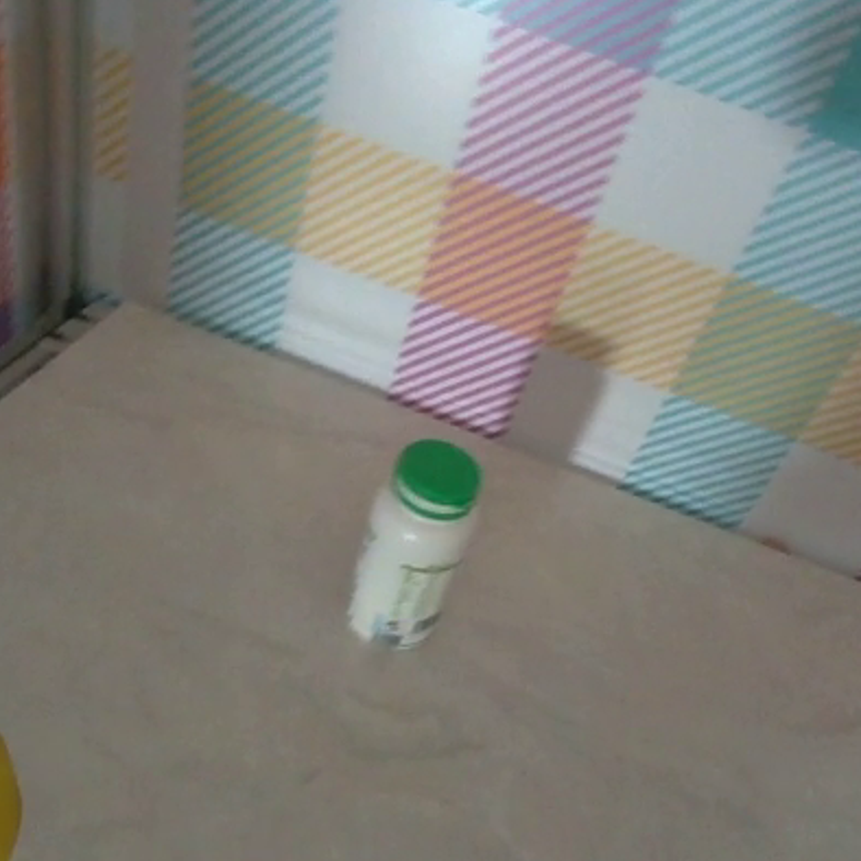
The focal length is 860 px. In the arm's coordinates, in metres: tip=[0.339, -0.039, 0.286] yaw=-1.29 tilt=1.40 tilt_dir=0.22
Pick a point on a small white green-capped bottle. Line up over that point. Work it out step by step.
Small white green-capped bottle: at (414, 549)
Spot straight below the gripper: below the picture
Offset right in the picture ~ 0.043 m
Offset up in the picture ~ 0.236 m
Picture right, in the arm's axes = (cos(yaw), sin(yaw)) = (cos(-1.29), sin(-1.29)) = (0.277, -0.961)
Picture up, in the arm's axes = (-sin(yaw), cos(yaw)) = (0.961, 0.277)
Move = offset right * picture right + offset up * picture up = 0.043 * (0.277, -0.961) + 0.236 * (0.961, 0.277) = (0.239, 0.024) m
New position = tip + move = (0.339, -0.039) + (0.239, 0.024) = (0.578, -0.015) m
Distance to move = sqrt(0.239**2 + 0.024**2) = 0.240 m
Lined up to begin with (within 0.02 m)? 0.240 >= 0.02, so no
